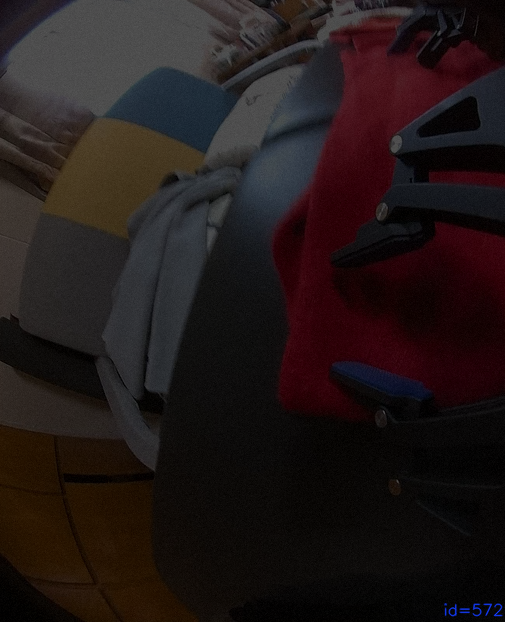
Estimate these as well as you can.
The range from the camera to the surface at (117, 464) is 68.2 cm.
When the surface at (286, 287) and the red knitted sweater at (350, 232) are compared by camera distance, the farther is the surface at (286, 287).
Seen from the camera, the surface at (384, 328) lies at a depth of 11.1 cm.
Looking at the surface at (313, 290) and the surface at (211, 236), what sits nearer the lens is the surface at (313, 290).
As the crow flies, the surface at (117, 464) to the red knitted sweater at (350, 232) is 108.2 cm.
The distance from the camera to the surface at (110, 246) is 57.2 cm.
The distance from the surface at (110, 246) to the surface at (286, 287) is 66.5 cm.
